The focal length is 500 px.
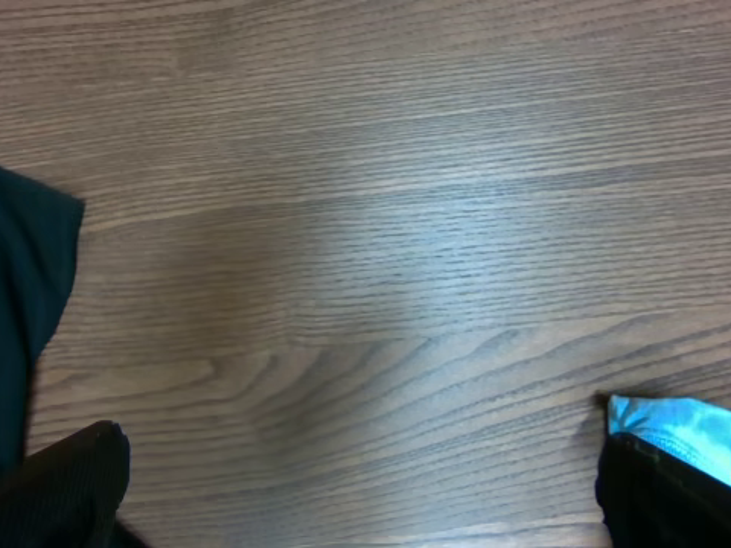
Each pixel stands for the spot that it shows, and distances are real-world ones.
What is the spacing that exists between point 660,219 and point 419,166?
15.2 cm

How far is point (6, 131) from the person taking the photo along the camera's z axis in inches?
11.57

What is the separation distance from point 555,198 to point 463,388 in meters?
0.129

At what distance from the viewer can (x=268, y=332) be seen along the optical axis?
0.298 metres

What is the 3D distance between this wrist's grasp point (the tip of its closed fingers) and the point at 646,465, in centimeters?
4.9

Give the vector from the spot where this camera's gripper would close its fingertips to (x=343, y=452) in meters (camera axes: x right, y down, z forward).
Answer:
(-0.013, 0.075, 0.205)

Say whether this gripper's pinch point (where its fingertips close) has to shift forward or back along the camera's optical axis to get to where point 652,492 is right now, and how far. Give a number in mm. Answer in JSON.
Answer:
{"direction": "back", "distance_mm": 17}

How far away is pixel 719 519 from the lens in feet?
0.212

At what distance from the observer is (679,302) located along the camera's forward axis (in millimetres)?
303

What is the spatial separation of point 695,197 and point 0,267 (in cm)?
41.4

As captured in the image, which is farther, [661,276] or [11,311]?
[661,276]

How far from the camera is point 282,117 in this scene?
297 mm

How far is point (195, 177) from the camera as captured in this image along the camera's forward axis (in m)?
0.296

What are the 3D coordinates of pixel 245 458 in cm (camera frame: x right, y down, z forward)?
(-7.3, 11.2, 29.9)

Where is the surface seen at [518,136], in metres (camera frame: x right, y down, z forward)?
(0.093, -0.084, 0.300)

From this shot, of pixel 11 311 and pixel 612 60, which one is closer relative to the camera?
pixel 11 311

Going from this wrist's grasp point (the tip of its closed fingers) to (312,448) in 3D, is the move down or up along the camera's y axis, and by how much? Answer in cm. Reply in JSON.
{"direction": "down", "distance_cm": 7.2}

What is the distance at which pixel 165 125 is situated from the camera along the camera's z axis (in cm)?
29.6

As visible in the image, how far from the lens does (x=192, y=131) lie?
0.296 metres

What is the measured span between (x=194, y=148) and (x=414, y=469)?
23.6 cm

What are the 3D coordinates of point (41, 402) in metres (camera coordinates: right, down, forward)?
(-0.195, 0.078, 0.296)

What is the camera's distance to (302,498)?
300 millimetres

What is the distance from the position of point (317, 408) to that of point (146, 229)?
149 millimetres

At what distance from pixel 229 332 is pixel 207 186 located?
8.9 centimetres
